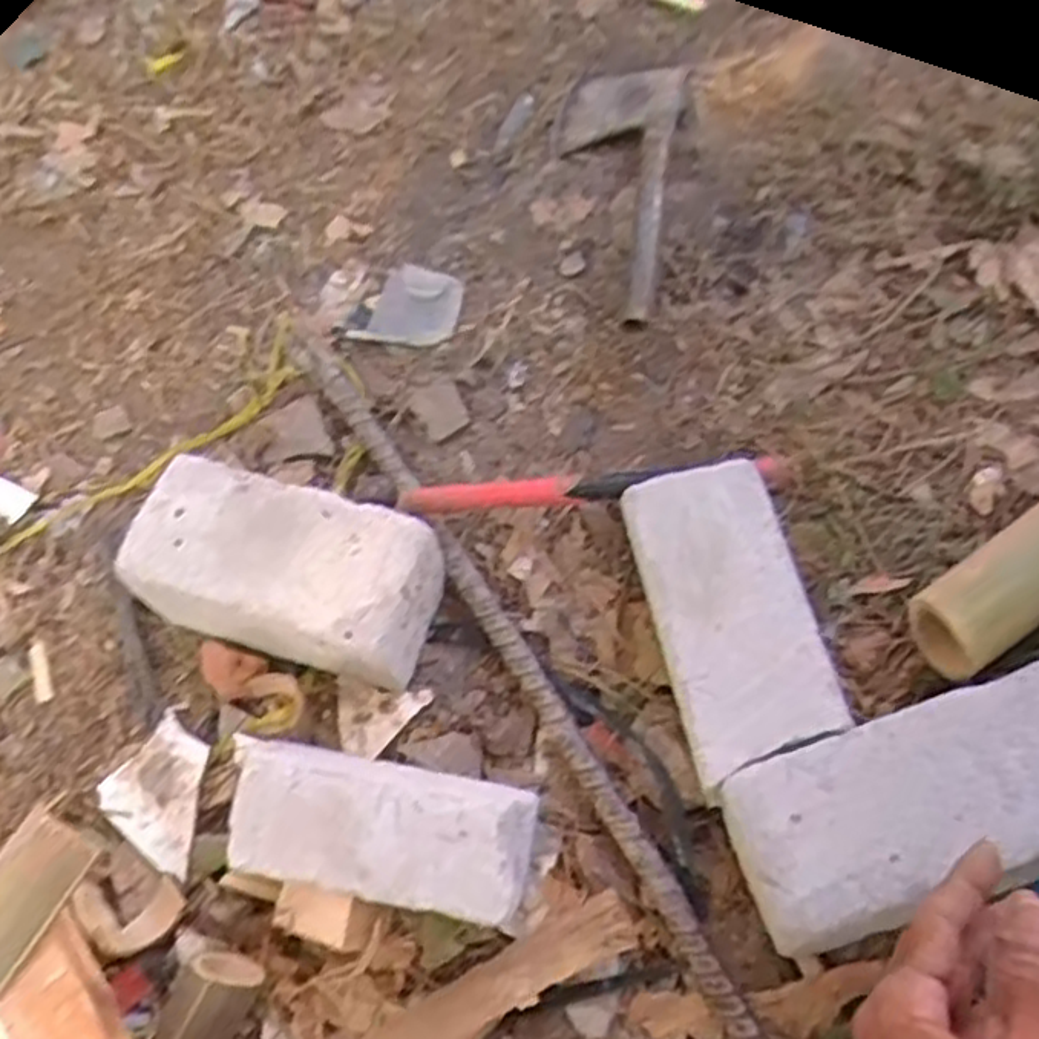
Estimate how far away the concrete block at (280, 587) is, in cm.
69.3
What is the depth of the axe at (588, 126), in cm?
81.9
